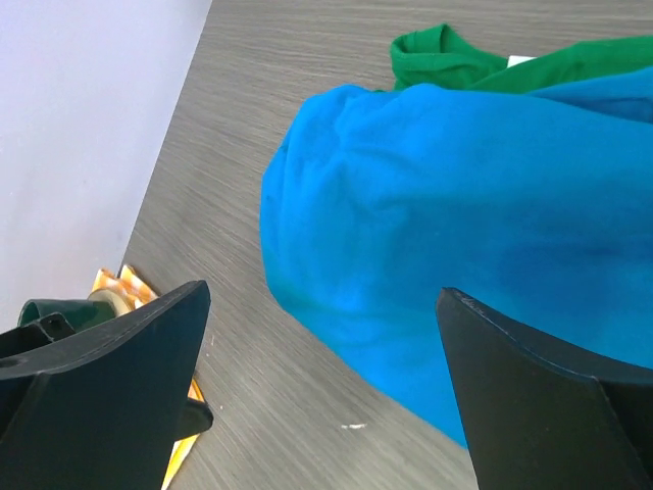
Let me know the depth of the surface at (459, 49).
27.9 centimetres

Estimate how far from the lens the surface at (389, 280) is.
21.7 centimetres

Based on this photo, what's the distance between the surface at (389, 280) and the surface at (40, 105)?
50.9 centimetres

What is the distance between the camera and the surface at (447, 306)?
13.6 centimetres

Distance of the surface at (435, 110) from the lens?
20.5 centimetres

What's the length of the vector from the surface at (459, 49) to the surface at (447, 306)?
22.0 centimetres

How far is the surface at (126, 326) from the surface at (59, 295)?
61.6 centimetres

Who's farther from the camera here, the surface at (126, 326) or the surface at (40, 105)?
the surface at (40, 105)

